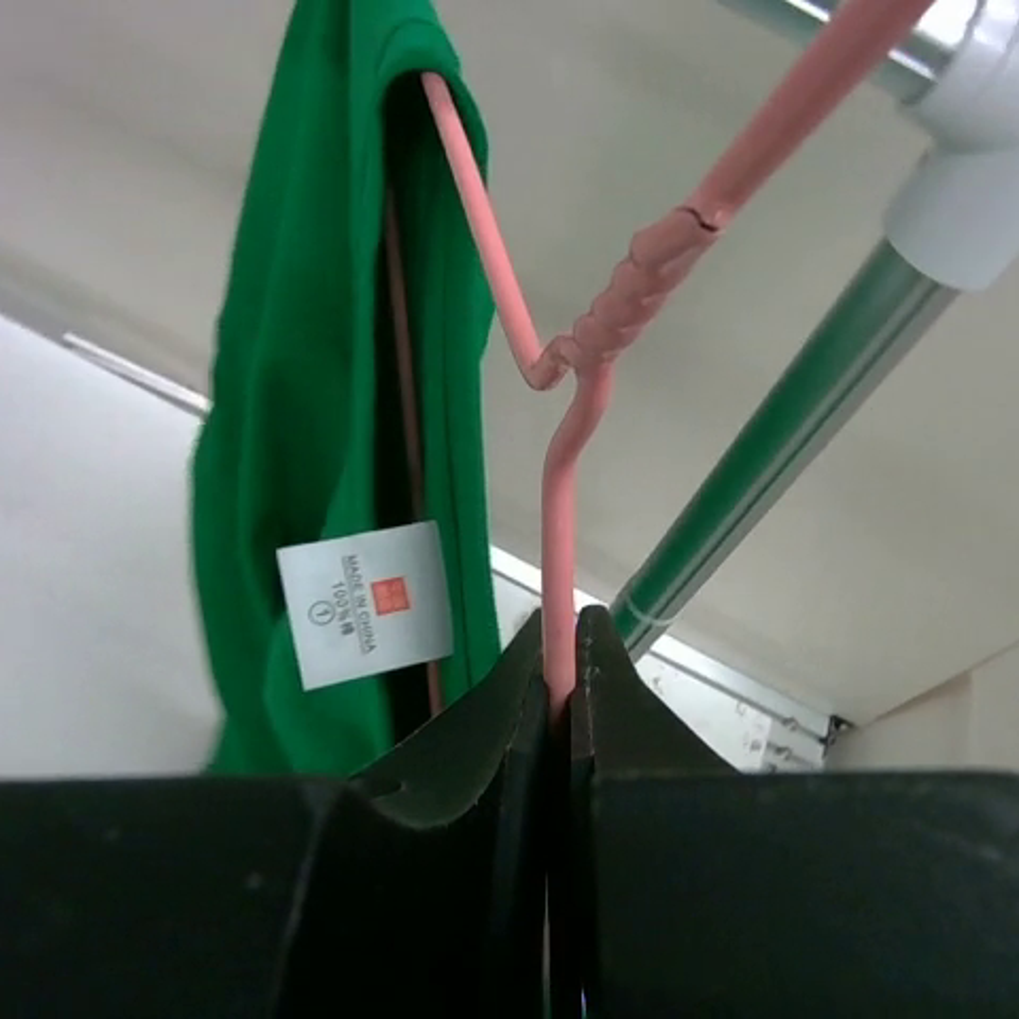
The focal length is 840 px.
1. Would you mind estimating how wide the small white label is in millimetres?
31
2. Depth reading at the small white label in millimetres?
170
